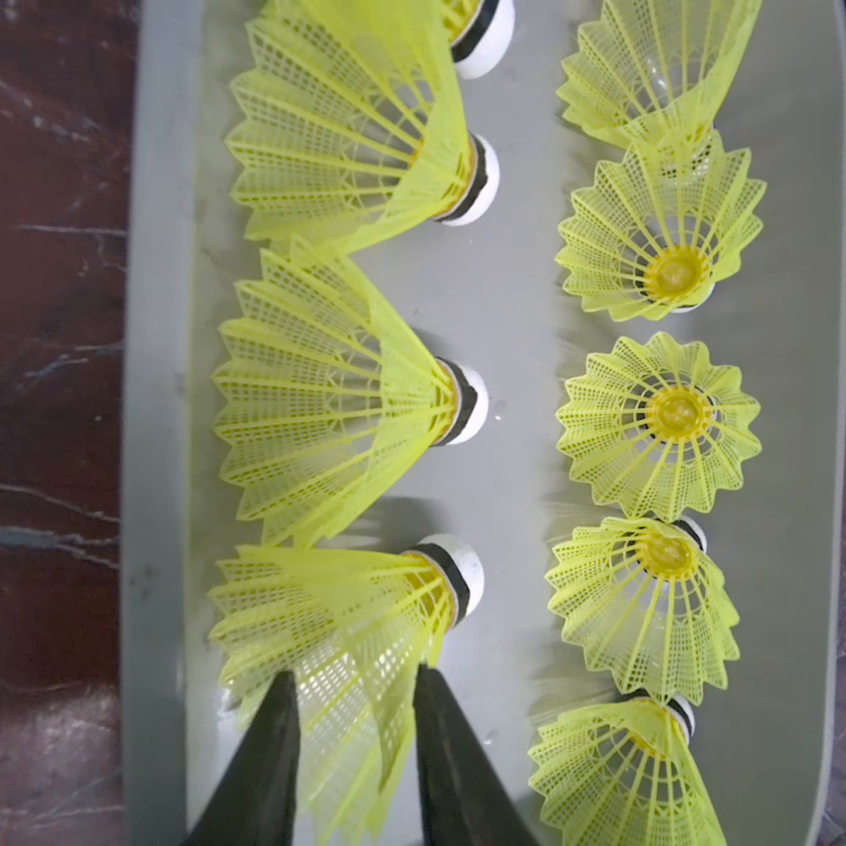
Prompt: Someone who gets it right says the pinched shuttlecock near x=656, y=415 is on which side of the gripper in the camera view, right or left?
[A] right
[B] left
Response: A

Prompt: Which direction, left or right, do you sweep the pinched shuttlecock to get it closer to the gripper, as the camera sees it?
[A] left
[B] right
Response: A

